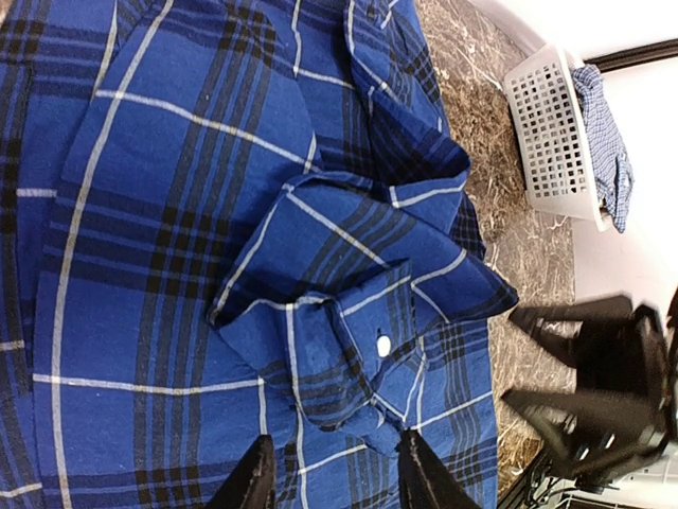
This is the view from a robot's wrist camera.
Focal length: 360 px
<question>Someone wants to drag the white button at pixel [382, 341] to the plaid shirt at pixel [260, 214]. Do they drag it right or left in the picture? Answer in JSON.</question>
<answer>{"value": "left"}</answer>
<question>Vertically in the image, from the plaid shirt at pixel [260, 214] to the white button: up or down? Answer in JSON.</question>
<answer>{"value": "down"}</answer>
